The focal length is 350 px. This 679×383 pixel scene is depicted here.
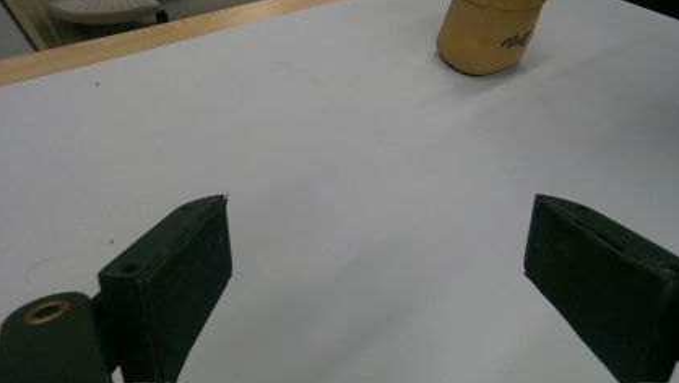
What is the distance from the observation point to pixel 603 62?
0.349 metres

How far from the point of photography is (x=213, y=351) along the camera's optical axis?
16.9 cm

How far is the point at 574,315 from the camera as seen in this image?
0.257 feet

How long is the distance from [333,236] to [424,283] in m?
0.059

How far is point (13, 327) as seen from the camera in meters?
0.057

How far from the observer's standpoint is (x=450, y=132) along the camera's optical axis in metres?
0.275

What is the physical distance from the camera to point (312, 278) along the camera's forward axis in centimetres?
19.4

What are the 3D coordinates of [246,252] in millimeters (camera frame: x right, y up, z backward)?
(-54, -35, -204)

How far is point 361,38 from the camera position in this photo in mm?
368

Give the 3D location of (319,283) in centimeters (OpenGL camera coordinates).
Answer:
(-1.1, -5.0, -19.3)

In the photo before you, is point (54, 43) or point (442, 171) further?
point (54, 43)

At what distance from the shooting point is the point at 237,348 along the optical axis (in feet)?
0.557

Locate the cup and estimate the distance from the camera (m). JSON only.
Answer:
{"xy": [486, 34], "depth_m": 0.297}

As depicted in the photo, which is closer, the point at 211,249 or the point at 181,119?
the point at 211,249

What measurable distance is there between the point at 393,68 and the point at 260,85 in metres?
0.124

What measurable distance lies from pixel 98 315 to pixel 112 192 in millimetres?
200

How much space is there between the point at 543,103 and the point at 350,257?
0.229m

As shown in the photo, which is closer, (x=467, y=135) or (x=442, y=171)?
(x=442, y=171)
